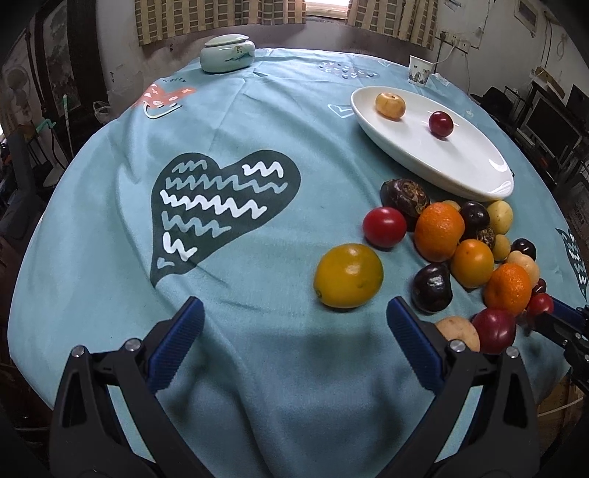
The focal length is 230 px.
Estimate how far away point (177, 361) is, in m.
0.074
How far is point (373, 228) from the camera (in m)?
0.151
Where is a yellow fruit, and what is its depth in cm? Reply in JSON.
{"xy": [348, 274], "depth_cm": 11.7}
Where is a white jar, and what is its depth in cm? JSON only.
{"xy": [224, 53], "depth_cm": 36.6}
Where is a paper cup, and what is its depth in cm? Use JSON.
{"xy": [420, 68], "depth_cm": 41.1}
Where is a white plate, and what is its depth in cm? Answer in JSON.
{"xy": [465, 165], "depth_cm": 23.5}
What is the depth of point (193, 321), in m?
0.096
